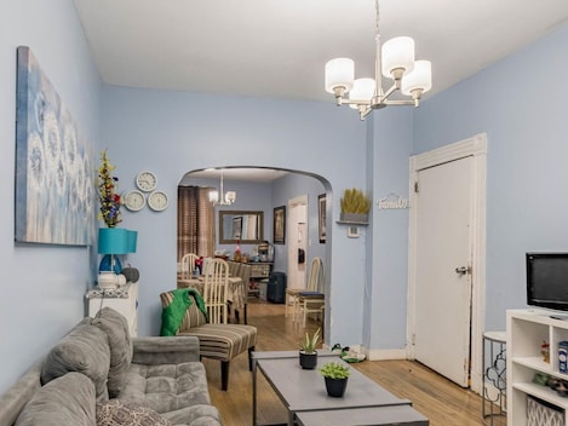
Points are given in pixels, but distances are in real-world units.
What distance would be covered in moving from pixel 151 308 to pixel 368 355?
7.80 ft

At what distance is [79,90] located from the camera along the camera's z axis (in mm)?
3177

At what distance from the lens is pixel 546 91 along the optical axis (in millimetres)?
3358

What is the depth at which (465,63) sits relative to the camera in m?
3.92

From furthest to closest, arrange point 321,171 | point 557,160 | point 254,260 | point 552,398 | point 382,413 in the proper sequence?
1. point 254,260
2. point 321,171
3. point 557,160
4. point 552,398
5. point 382,413

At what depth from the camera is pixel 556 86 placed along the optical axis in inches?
129

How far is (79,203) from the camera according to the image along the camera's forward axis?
9.59 feet

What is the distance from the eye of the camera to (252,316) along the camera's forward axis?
764cm

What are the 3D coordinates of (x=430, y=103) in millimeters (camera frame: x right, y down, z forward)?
(1527, -1137, 4798)

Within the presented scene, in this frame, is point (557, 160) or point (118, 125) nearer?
point (557, 160)

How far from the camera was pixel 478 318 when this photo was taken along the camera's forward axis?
12.8 ft

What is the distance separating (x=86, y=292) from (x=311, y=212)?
4.90 m

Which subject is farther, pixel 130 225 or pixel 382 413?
pixel 130 225

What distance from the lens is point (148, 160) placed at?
4.58m

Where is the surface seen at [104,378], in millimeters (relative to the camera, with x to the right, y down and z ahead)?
(-823, 759, 2005)

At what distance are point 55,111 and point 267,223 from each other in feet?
26.8

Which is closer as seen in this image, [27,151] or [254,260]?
[27,151]

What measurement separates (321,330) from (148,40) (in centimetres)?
450

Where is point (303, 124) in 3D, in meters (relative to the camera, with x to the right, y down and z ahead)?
(0.21, -0.98, 5.07)

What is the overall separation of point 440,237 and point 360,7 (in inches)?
94.5

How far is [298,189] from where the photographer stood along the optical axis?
28.0ft

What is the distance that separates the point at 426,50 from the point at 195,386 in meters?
3.04

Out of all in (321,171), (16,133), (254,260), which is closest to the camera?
(16,133)
